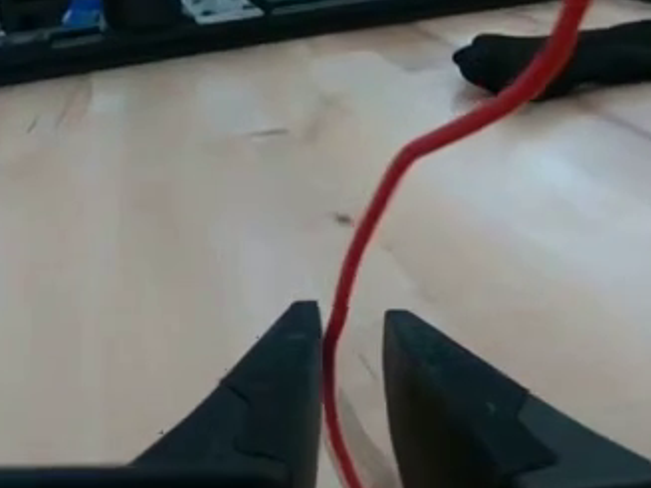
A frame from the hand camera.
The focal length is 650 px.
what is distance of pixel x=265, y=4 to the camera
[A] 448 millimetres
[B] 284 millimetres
A
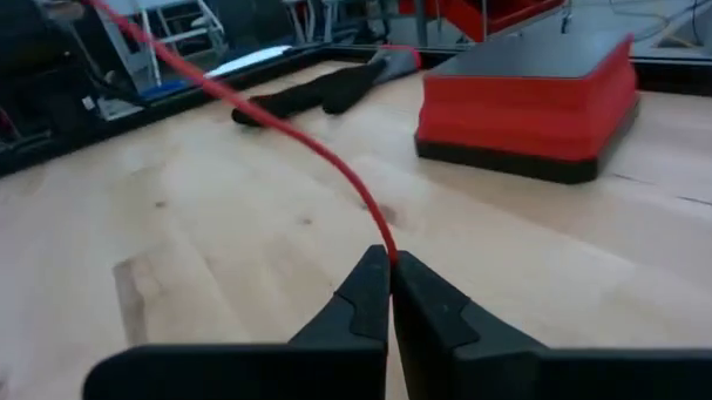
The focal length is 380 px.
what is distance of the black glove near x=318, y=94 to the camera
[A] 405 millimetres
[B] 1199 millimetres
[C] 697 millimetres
A
